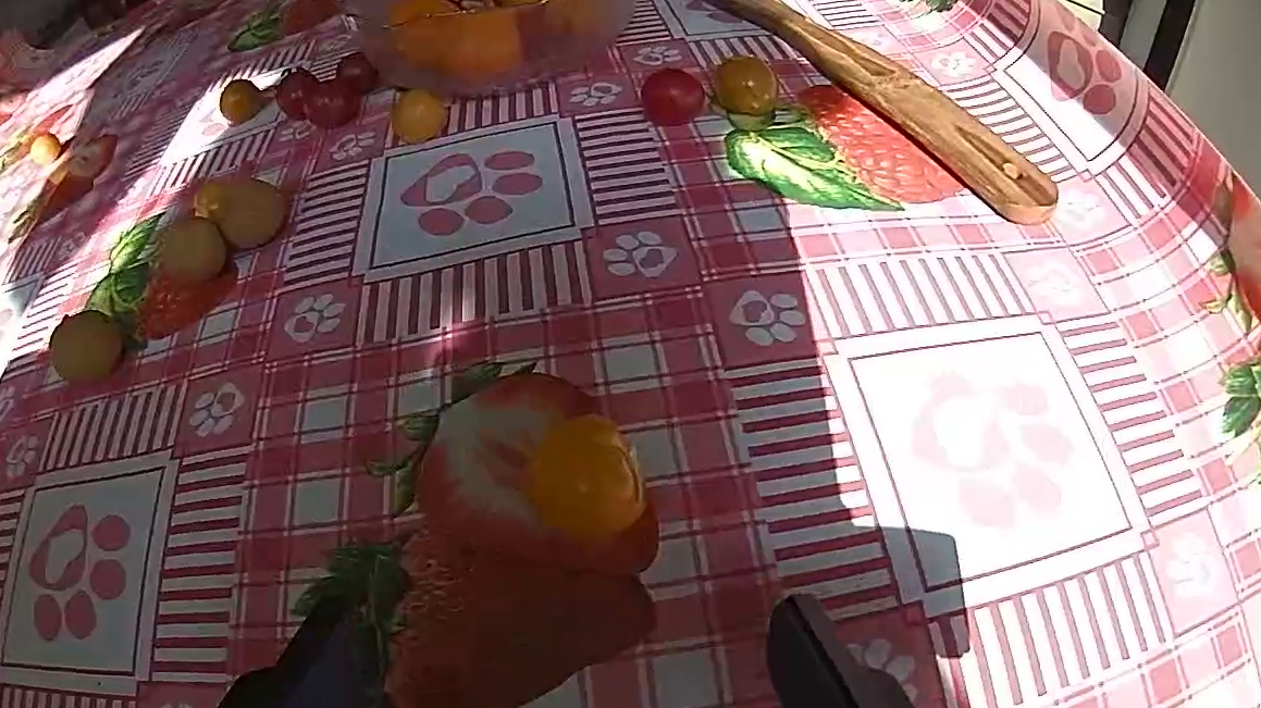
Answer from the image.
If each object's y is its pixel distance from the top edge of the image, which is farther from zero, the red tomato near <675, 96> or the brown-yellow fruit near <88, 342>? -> the brown-yellow fruit
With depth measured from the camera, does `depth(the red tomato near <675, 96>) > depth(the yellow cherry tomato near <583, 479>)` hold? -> yes
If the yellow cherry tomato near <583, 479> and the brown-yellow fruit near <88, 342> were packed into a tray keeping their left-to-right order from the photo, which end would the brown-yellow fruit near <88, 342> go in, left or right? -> left
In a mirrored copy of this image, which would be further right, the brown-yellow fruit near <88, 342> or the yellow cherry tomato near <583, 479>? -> the brown-yellow fruit
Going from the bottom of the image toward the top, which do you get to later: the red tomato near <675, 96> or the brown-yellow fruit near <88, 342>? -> the red tomato
